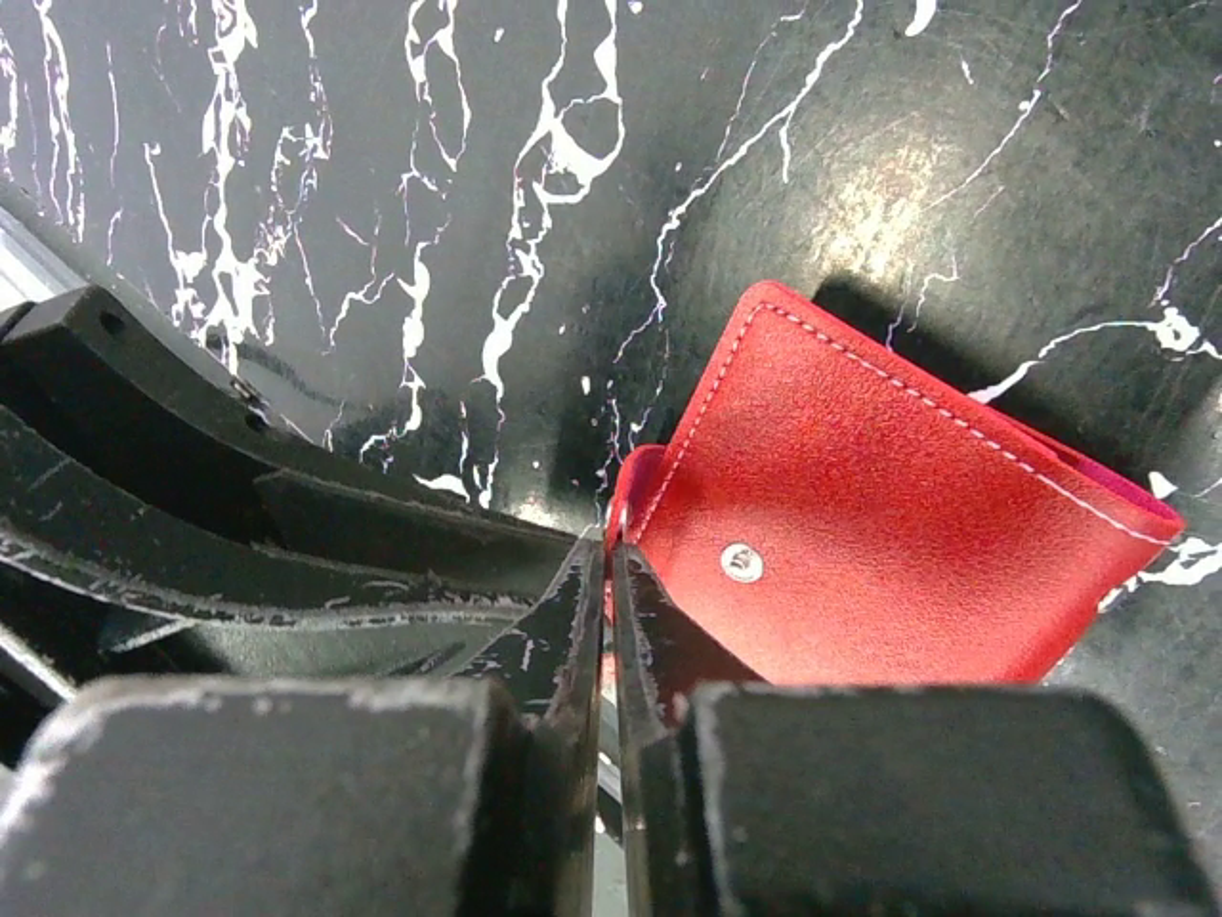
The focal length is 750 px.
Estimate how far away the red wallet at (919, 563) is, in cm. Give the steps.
Actual size ≈ 7.9 cm
Endpoints: (678, 427), (1067, 647)
Size in the image = √((1067 - 678)² + (647 - 427)²) = 447 px
Depth = focal length · actual size / size in the image = 750 · 7.9 / 447 = 13.3 cm
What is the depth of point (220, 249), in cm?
27.0
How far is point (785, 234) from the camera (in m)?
0.150
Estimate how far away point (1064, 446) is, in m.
0.127
